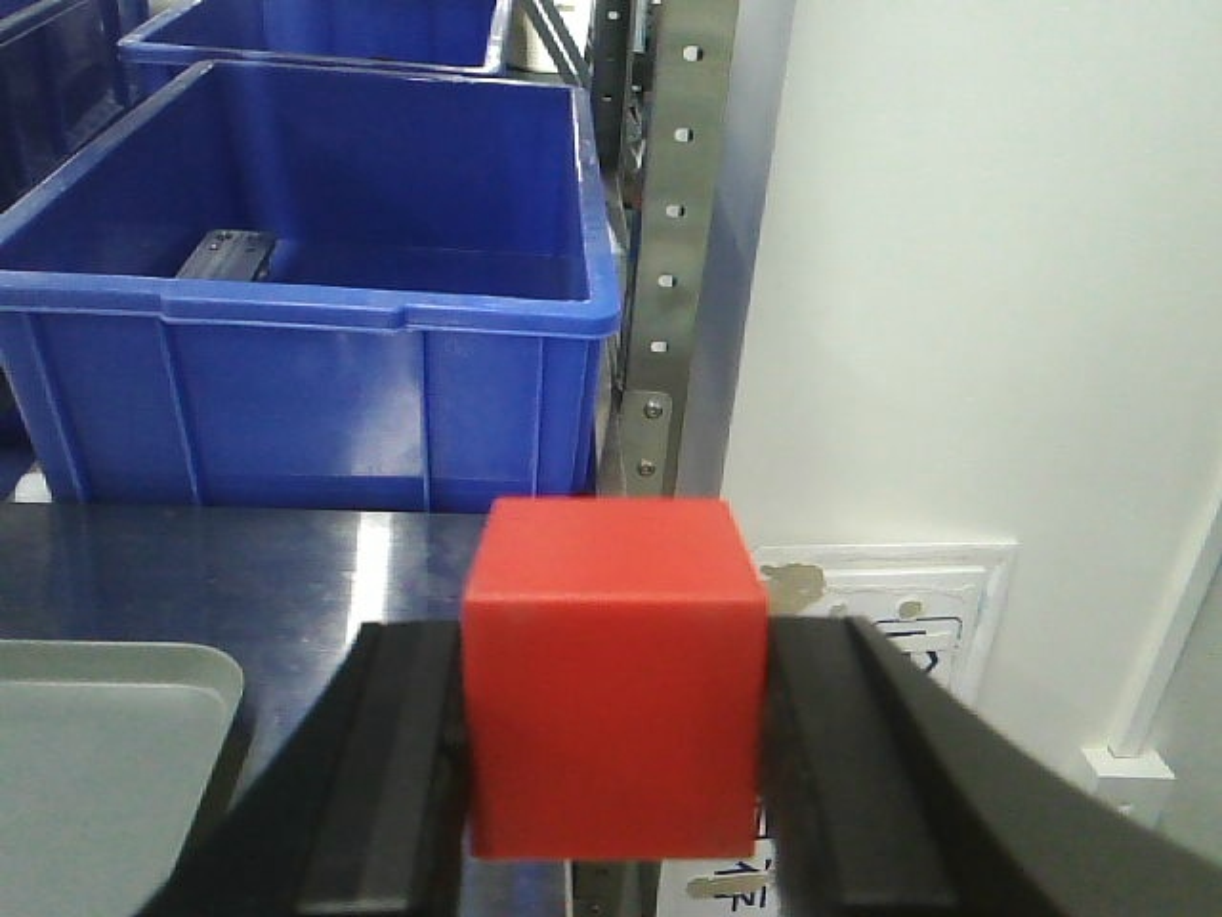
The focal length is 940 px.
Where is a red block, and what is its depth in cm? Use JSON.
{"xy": [617, 612], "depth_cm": 10.1}
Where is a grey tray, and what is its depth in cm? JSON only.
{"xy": [111, 726], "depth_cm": 39.2}
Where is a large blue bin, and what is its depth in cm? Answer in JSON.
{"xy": [62, 94], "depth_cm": 103.5}
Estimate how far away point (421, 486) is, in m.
0.571
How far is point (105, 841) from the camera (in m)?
0.342
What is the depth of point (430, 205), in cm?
92.7
